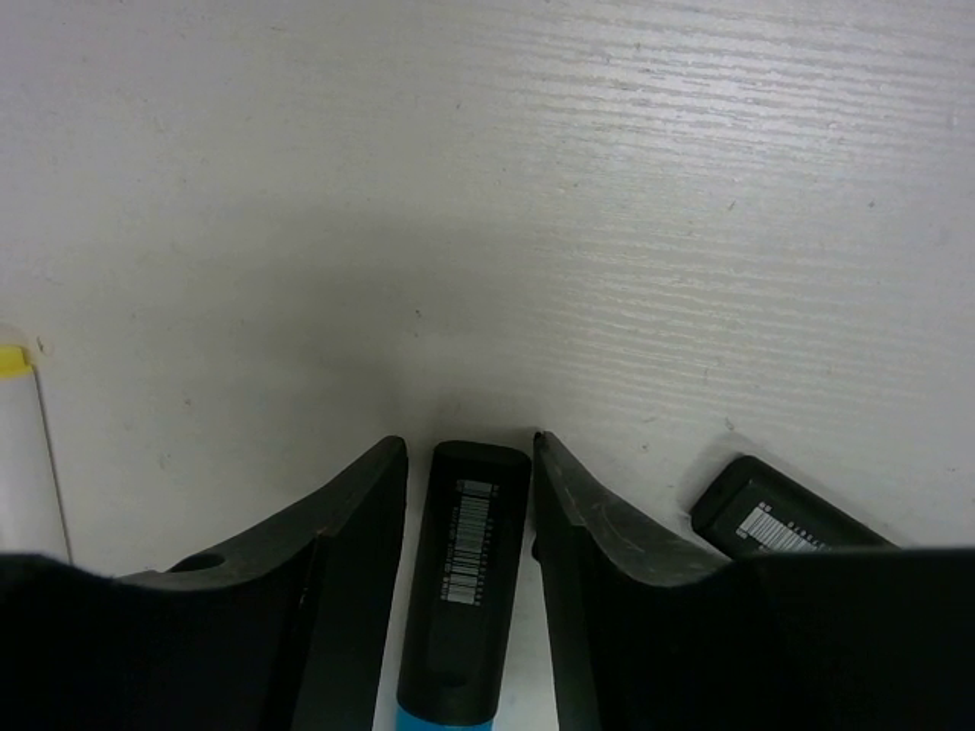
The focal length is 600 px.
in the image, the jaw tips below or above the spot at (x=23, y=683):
above
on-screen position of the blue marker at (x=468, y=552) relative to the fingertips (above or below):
below
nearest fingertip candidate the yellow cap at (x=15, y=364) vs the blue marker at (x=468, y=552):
blue marker
